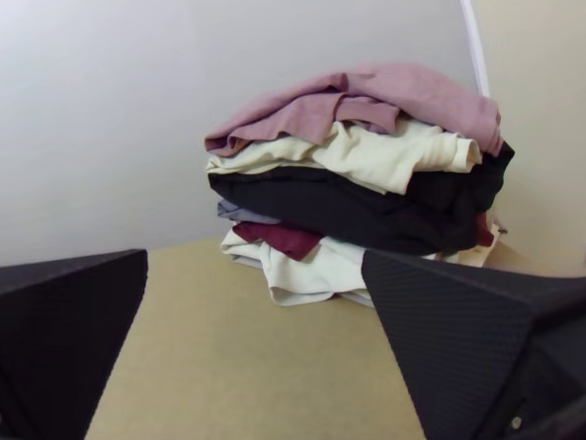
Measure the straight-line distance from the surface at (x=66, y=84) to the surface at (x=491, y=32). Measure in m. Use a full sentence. The straight-line distance between the surface at (x=66, y=84) and the surface at (x=491, y=32) is 0.91 meters.
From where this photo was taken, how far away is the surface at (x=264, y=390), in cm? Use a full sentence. From the viewpoint of this photo, the surface at (x=264, y=390) is 24 centimeters away.
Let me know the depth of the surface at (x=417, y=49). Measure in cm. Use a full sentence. From where the picture was taken, the surface at (x=417, y=49) is about 60 centimeters away.
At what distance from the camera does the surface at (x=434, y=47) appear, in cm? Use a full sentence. Along the camera's viewing axis, the surface at (x=434, y=47) is 60 centimeters out.
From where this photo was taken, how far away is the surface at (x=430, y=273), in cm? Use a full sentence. Looking through the camera, the surface at (x=430, y=273) is about 7 centimeters away.
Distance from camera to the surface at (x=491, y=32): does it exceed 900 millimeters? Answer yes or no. no
